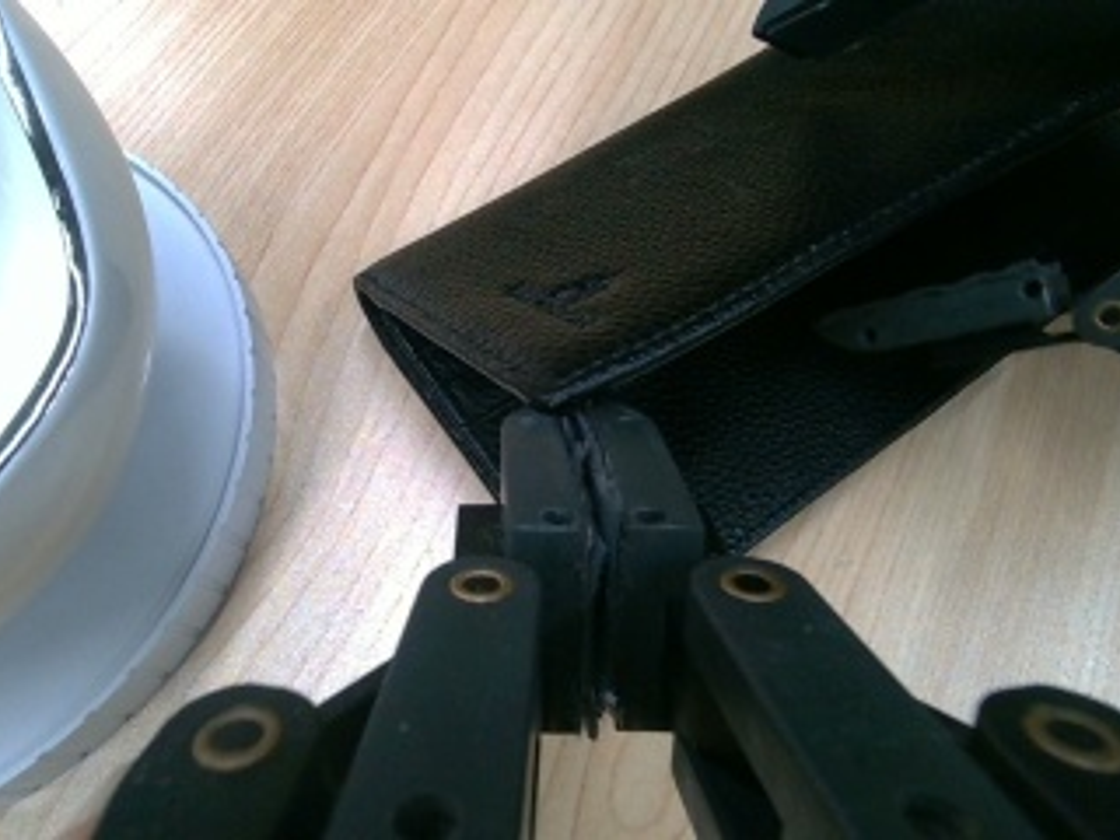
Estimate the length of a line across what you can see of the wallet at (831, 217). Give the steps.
Physical size ≈ 9.1 cm
Endpoints: (745, 60), (933, 404)
Size in the image = sqrt((933 - 745)^2 + (404 - 60)^2) = 392 px
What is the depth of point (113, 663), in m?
0.144
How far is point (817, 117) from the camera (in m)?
0.154
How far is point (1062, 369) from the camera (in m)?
0.180
